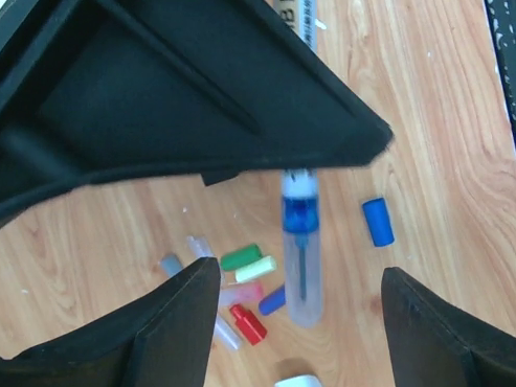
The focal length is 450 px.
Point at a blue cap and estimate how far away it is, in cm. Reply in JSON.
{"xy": [376, 215], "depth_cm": 30.7}
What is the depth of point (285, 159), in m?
0.12
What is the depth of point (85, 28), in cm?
10.0
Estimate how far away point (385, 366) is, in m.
0.35
